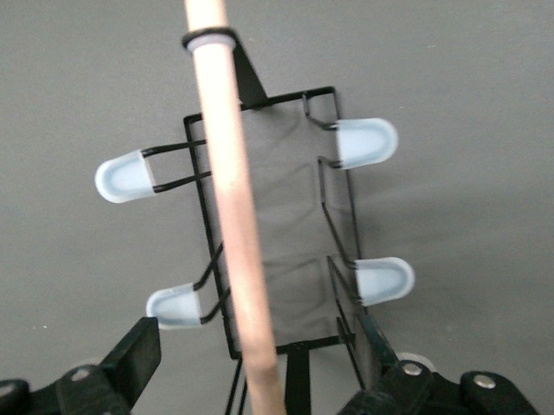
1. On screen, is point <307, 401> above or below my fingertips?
Below
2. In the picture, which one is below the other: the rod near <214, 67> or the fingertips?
The fingertips
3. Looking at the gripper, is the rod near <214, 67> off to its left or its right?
Left
